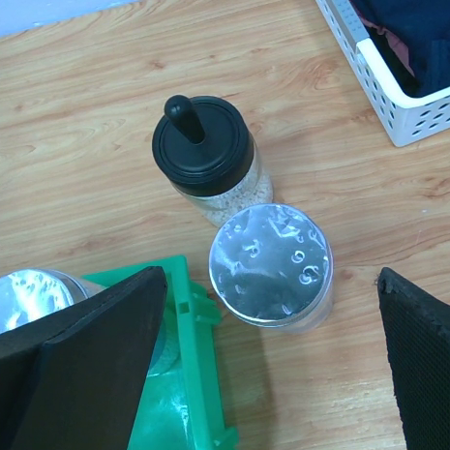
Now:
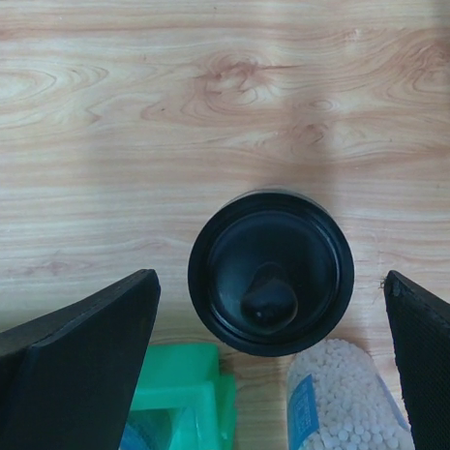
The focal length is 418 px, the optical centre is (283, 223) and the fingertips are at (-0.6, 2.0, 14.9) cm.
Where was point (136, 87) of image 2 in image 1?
[142, 124]
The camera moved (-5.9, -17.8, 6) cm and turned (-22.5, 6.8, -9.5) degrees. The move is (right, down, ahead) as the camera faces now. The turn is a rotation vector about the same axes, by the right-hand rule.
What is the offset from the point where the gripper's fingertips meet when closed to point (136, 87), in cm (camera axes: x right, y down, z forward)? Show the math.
In image 1: (142, 124)
Lens distortion: small
Corrected for the turn = (142, 124) rotated by (22.5, -6.8, 9.5) degrees = (85, -126)
Parallax in y = -126 - 87 = -213 px
Pixels from centre = -126 - 223 = -349 px
Depth = (focal length * move down - pixels from centre * move ahead) / parallax = (418 * (-17.8) - (-349) * 6) / (-213) = (-7440.4 - (-2094)) / (-213) = -5346.4 / (-213) = 25.1 cm
Right of the camera = (x - centre x) * depth / focal length = (136 - 283) * 25.1 / 418 = -8.8 cm
Down from the camera = (y - centre y) * depth / focal length = (87 - 223) * 25.1 / 418 = -8.2 cm
Offset = (right, down, depth) - fingertips = (-8.8, -8.2, 25.1) - (-0.6, 2.0, 14.9) = (-8.2, -10.2, 10.2) cm
Is that point where the fingertips would close? no
